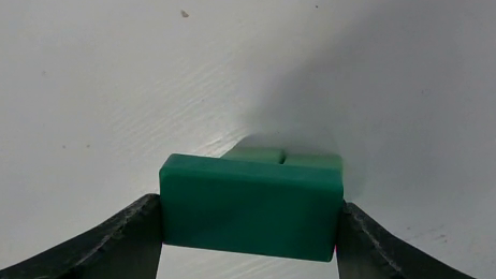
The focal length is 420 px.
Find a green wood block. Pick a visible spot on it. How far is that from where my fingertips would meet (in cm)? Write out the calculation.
Where the fingertips would meet: at (249, 208), depth ≈ 14.9 cm
Green wood block: at (221, 205), depth ≈ 14.2 cm
Ahead = object depth - fingertip depth = 14.2 - 14.9 = -0.7 cm
Right of the fingertips ≈ -0.9 cm
Down from the fingertips ≈ -0.2 cm
Total distance = √(ahead² + right² + down²) = √((-0.7)² + (-0.9)² + (-0.2)²) = 1.2 cm
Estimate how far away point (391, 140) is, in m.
0.221
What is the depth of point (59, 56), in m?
0.241
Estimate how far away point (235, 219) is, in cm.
14.3
